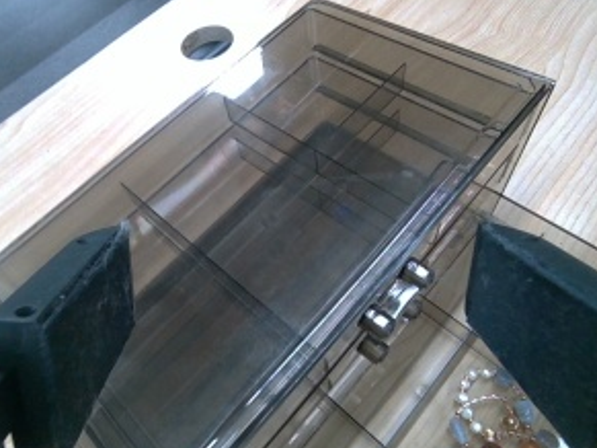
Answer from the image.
- Estimate the depth separation of pixel (528, 175) relative to pixel (360, 368). Give it in cm. Tell me briefly.
- Pixel (528, 175) sits deeper in the scene than pixel (360, 368), by 6 cm.
- Using depth, how far is pixel (360, 368) from pixel (286, 434)? Give it in cm. Tell me briefly.
- Measured point to point, pixel (360, 368) and pixel (286, 434) are 6 cm apart.
- Depth estimate for pixel (286, 434), please. Give it in cm. Tell me briefly.
- From the lens, pixel (286, 434) is about 19 cm away.
- Would you say pixel (306, 70) lies more than 40 cm from where the camera is? True or false?
- false
- Of pixel (29, 375) and pixel (107, 241), which has the smaller depth? Tell me briefly.
- Checking pixel (29, 375) against pixel (107, 241), the one with less depth is pixel (29, 375).
- Please give distance of pixel (306, 70) from pixel (29, 375). Give it in cm. Tell me briefly.
- From pixel (306, 70) to pixel (29, 375) it is 24 cm.
